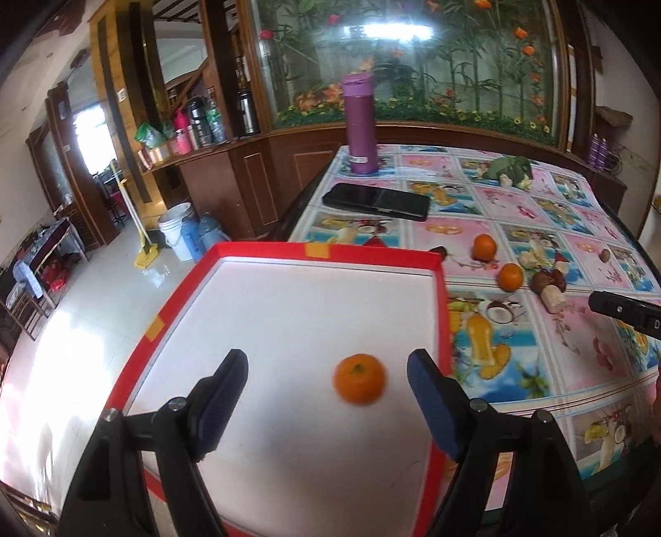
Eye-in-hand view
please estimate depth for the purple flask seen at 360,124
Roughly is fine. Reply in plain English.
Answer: I'd say 435 millimetres.
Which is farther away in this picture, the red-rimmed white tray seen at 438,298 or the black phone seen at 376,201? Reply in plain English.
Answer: the black phone
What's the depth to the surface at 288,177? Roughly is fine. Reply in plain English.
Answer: Estimated at 1444 millimetres.
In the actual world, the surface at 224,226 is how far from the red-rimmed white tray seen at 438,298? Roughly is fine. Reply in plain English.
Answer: Estimated: 1687 millimetres.
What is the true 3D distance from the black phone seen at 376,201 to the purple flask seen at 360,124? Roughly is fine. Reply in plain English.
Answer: It's about 202 millimetres.
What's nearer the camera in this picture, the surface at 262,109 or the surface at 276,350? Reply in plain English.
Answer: The surface at 276,350 is in front.
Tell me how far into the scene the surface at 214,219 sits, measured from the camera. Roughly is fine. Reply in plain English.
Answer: Its depth is about 1449 millimetres.
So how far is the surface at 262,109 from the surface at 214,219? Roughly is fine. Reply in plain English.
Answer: About 735 millimetres, straight-line.
